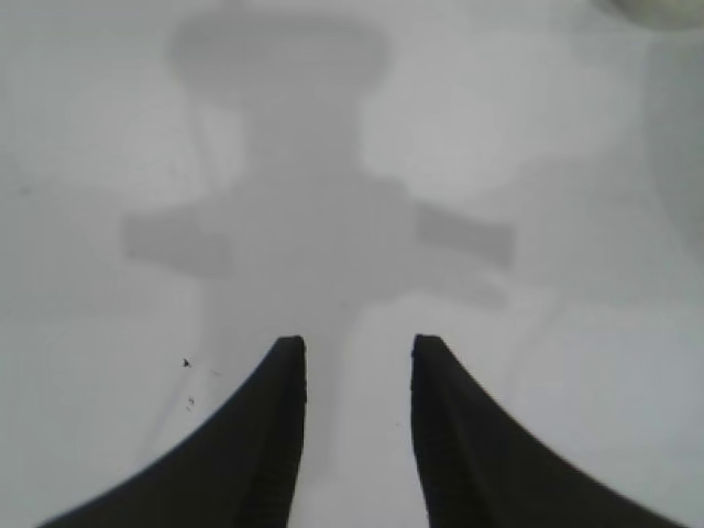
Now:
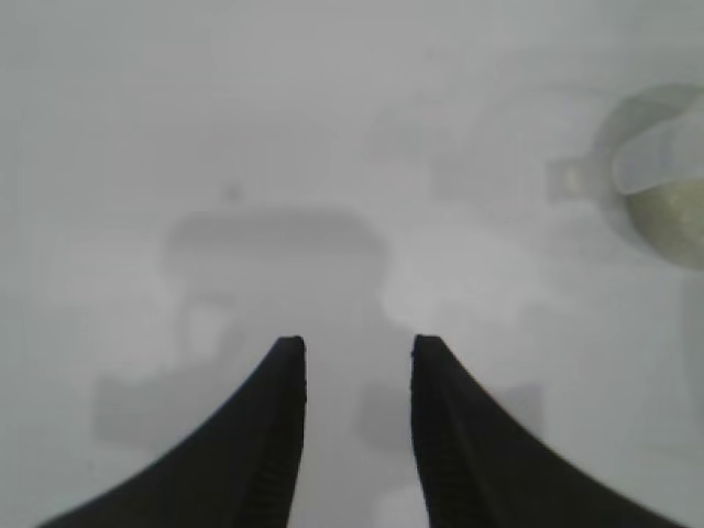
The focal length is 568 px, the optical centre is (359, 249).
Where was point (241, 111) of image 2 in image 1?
out of view
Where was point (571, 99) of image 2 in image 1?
out of view
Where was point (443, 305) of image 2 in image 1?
[426, 93]
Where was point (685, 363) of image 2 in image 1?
[647, 127]
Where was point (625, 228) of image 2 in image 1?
out of view
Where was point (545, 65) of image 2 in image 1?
out of view
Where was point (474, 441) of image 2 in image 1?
on the gripper
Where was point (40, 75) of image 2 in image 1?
out of view
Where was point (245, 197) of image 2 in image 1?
[227, 0]
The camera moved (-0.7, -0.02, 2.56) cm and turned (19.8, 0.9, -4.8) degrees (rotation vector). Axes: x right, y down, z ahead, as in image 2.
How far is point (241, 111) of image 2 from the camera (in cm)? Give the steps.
Match in image 1: out of view, so can't triangulate
Estimated depth ≈ 24.0 cm
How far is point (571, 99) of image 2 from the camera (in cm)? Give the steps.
Match in image 1: out of view, so can't triangulate
Estimated depth ≈ 23.4 cm
